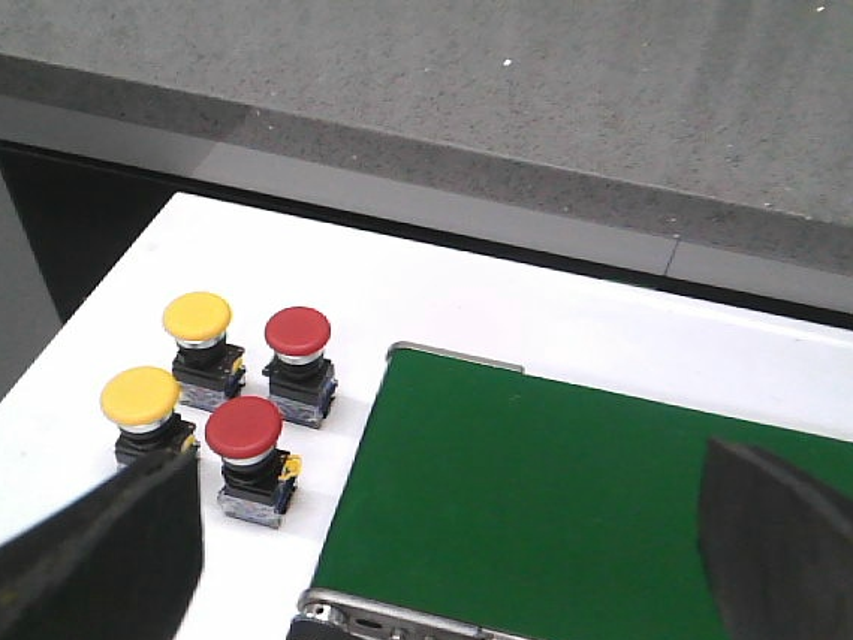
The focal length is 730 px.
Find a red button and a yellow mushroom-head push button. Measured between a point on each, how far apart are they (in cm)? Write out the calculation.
Red button: pixel (244, 426), depth ≈ 37.1 cm
Yellow mushroom-head push button: pixel (207, 365), depth ≈ 44.0 cm
Offset in the image plane ≈ 5.0 cm
Depth offset = 44.0 − 37.1 = 6.9 cm
Total distance = √(offset in the image plane² + depth offset²) = √(5.0² + 6.9²) = 8.5 cm
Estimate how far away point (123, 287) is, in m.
0.536
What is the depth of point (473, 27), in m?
0.684
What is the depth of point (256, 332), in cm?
51.7
